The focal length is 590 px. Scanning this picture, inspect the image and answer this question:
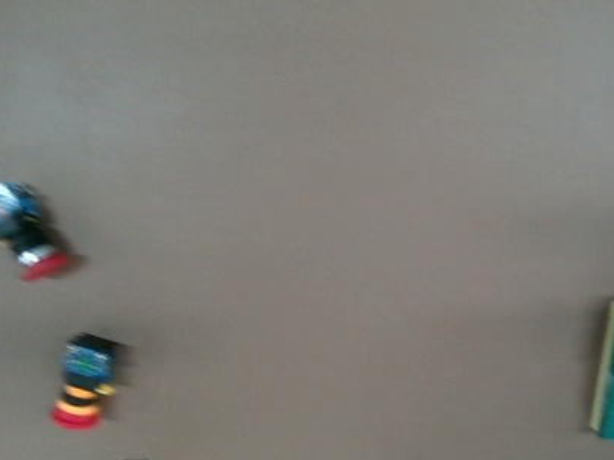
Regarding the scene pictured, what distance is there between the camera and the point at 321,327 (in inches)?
20.21

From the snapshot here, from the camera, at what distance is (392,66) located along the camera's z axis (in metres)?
0.48

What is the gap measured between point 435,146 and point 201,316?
0.25m

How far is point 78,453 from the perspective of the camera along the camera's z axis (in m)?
0.54

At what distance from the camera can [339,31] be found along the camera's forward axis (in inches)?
18.90

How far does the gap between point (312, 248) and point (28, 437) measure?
0.31 m

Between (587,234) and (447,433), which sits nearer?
(587,234)

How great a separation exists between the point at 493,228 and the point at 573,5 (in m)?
0.19

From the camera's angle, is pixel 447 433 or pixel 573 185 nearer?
pixel 573 185

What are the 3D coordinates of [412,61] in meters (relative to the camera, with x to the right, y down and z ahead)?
(0.086, -0.135, 0.479)

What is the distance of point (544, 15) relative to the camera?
46.7 cm

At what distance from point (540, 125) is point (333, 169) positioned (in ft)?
0.57

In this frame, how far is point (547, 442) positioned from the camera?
1.685 feet

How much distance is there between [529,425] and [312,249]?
0.26 meters

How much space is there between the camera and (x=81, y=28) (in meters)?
0.49

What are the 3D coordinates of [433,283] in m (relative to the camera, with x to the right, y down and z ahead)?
(0.110, 0.046, 0.501)

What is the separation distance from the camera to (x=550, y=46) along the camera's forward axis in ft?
1.54

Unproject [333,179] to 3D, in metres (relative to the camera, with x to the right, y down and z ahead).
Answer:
(0.023, -0.041, 0.496)

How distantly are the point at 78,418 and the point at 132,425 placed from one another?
1.96 inches

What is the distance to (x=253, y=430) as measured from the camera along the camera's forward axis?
0.53 meters

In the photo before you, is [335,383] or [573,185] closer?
[573,185]
